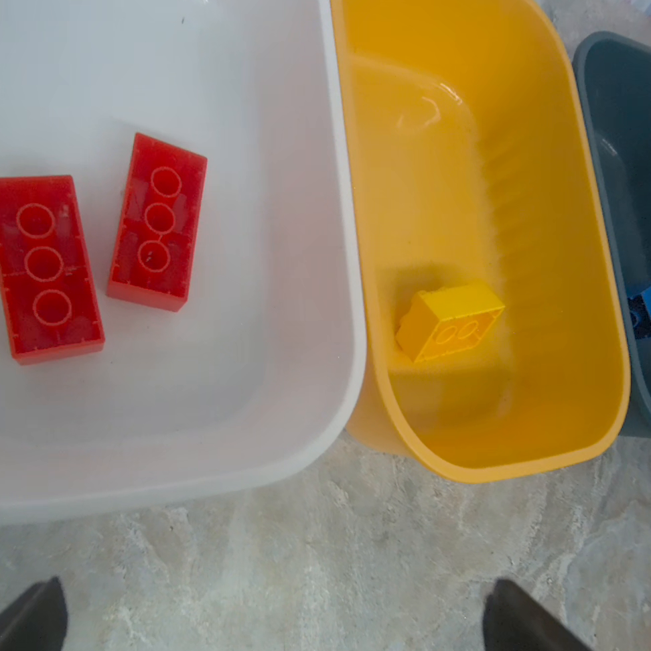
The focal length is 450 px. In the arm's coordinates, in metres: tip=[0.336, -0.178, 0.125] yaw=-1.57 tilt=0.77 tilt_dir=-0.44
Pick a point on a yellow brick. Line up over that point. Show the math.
Yellow brick: pixel (451, 318)
Spot straight below the gripper: (167, 529)
Offset right in the image ≈ 0.130 m
Offset up in the image ≈ 0.092 m
Image right, in the arm's axes = (cos(yaw), sin(yaw)) = (cos(-1.57), sin(-1.57)) = (0.001, -1.000)
Image up, in the arm's axes = (-sin(yaw), cos(yaw)) = (1.000, 0.001)
Move = offset right * image right + offset up * image up = 0.130 * (0.001, -1.000) + 0.092 * (1.000, 0.001) = (0.092, -0.130) m
Goal = tip + move = (0.336, -0.178) + (0.092, -0.130) = (0.428, -0.308) m
Distance to move = sqrt(0.092^2 + (-0.130)^2) = 0.159 m
Lined up to begin with (within 0.02 m)? 0.159 >= 0.02, so no
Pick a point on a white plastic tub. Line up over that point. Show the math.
White plastic tub: pixel (0, 59)
Spot straight below the gripper: (167, 529)
Offset right in the image ≈ -0.082 m
Offset up in the image ≈ 0.187 m
Image right, in the arm's axes = (cos(yaw), sin(yaw)) = (cos(-1.57), sin(-1.57)) = (0.001, -1.000)
Image up, in the arm's axes = (-sin(yaw), cos(yaw)) = (1.000, 0.001)
Move = offset right * image right + offset up * image up = -0.082 * (0.001, -1.000) + 0.187 * (1.000, 0.001) = (0.187, 0.082) m
Goal = tip + move = (0.336, -0.178) + (0.187, 0.082) = (0.523, -0.096) m
Distance to move = sqrt(0.187^2 + 0.082^2) = 0.204 m
Lined up to begin with (within 0.02 m)? 0.204 >= 0.02, so no
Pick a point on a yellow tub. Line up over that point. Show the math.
Yellow tub: pixel (473, 179)
Spot straight below the gripper: (167, 529)
Offset right in the image ≈ 0.192 m
Offset up in the image ≈ 0.197 m
Image right, in the arm's axes = (cos(yaw), sin(yaw)) = (cos(-1.57), sin(-1.57)) = (0.001, -1.000)
Image up, in the arm's axes = (-sin(yaw), cos(yaw)) = (1.000, 0.001)
Move = offset right * image right + offset up * image up = 0.192 * (0.001, -1.000) + 0.197 * (1.000, 0.001) = (0.197, -0.192) m
Goal = tip + move = (0.336, -0.178) + (0.197, -0.192) = (0.533, -0.370) m
Distance to move = sqrt(0.197^2 + (-0.192)^2) = 0.275 m
Lined up to begin with (within 0.02 m)? 0.275 >= 0.02, so no
